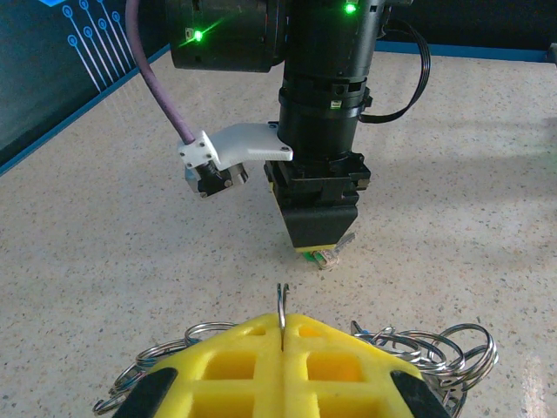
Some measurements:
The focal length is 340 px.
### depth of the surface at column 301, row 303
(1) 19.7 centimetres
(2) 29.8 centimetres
(2)

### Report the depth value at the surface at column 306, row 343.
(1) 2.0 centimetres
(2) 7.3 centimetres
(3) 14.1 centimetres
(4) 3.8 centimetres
(2)

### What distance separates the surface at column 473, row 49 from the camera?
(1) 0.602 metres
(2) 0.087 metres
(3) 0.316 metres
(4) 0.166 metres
(1)

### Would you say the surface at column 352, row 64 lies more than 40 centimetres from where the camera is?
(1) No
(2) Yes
(1)

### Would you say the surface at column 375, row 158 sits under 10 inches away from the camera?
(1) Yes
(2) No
(2)

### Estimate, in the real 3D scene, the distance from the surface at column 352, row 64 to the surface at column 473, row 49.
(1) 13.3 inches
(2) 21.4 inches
(2)

